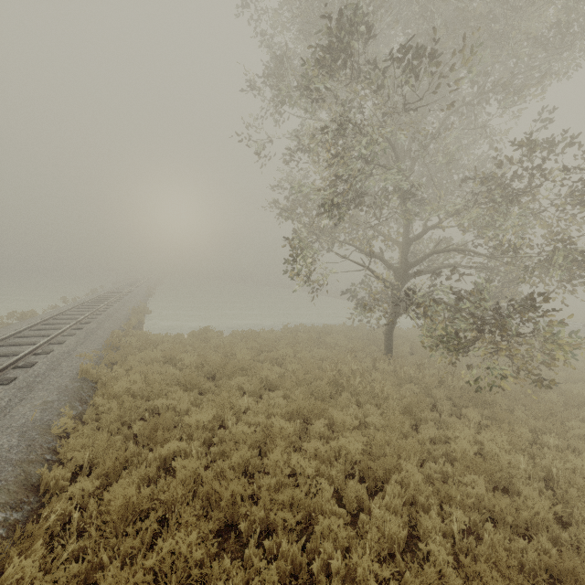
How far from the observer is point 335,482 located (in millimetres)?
5465

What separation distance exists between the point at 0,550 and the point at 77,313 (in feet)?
54.7

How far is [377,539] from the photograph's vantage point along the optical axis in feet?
13.4

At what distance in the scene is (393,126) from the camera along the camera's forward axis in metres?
6.75

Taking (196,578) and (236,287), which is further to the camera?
(236,287)

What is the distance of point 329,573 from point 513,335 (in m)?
6.77

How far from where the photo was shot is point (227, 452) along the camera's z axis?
568 cm

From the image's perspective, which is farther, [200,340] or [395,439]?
[200,340]

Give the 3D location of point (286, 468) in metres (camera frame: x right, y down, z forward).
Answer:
(-0.11, 3.21, 5.34)

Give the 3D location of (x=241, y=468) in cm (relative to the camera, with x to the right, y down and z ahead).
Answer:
(-97, 337, 561)

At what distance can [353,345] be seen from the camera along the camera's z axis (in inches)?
561

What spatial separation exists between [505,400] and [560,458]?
7.93 ft

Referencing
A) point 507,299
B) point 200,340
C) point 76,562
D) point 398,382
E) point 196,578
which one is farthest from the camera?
point 200,340

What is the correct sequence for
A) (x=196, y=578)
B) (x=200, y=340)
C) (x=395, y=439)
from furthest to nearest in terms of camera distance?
1. (x=200, y=340)
2. (x=395, y=439)
3. (x=196, y=578)

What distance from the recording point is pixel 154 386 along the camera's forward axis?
8.29 m

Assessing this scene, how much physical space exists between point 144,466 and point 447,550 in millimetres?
4923

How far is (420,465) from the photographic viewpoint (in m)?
6.30

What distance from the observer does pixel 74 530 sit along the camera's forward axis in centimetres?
412

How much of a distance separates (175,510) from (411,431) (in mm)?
5332

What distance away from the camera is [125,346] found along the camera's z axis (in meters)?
11.8

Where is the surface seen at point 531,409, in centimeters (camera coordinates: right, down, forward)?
(725, 354, 888)

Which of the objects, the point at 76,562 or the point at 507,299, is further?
the point at 507,299

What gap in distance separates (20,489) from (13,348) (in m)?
8.36
